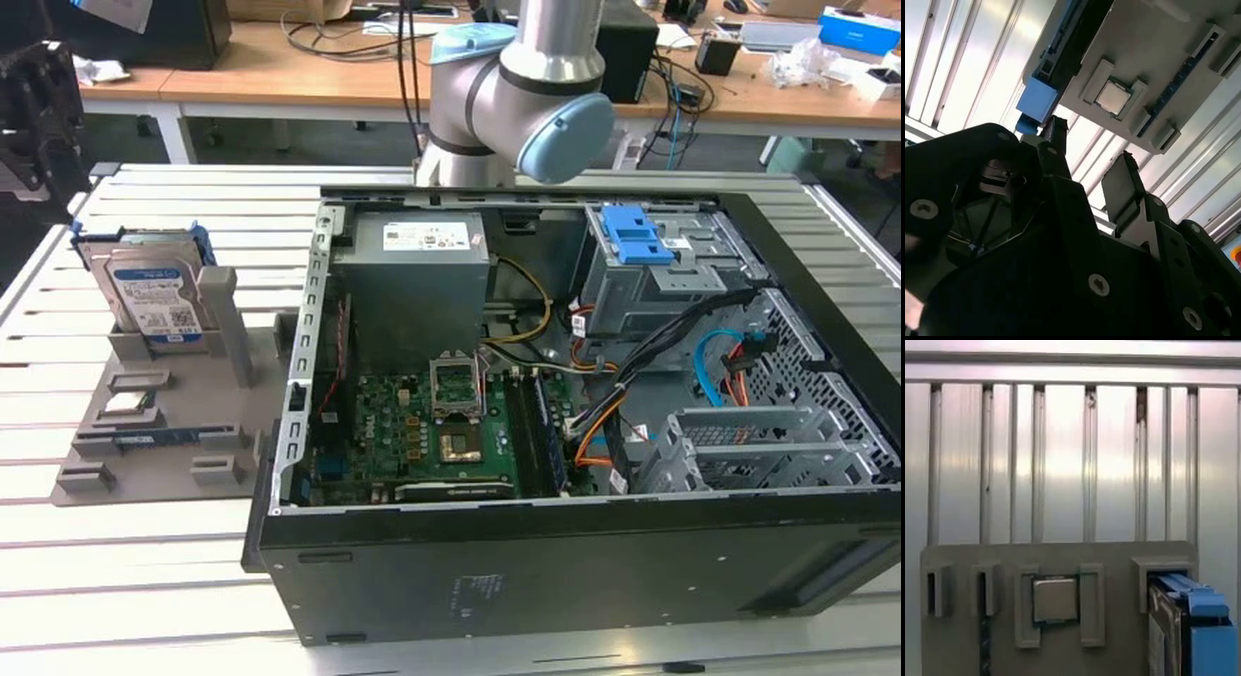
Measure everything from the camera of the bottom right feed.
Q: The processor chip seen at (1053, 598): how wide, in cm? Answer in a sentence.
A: Measured across, the processor chip seen at (1053, 598) comes to 3.1 cm.
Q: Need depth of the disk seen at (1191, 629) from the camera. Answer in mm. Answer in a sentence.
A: The distance between the lens and the disk seen at (1191, 629) is 208 mm.
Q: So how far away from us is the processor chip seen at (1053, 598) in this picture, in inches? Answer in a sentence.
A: The processor chip seen at (1053, 598) is at a depth of 13.7 in.
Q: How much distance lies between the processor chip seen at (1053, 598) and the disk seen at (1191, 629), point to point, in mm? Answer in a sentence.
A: The estimated distance from the disk seen at (1191, 629) to the processor chip seen at (1053, 598) is 160 mm.
